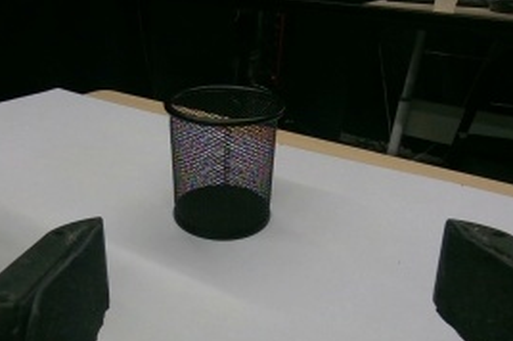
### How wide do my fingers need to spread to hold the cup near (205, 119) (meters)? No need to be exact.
About 0.07m across.

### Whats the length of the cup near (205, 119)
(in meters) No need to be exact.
It comes to about 0.13m.

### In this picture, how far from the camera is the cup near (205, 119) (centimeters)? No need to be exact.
The cup near (205, 119) sits about 28cm away.

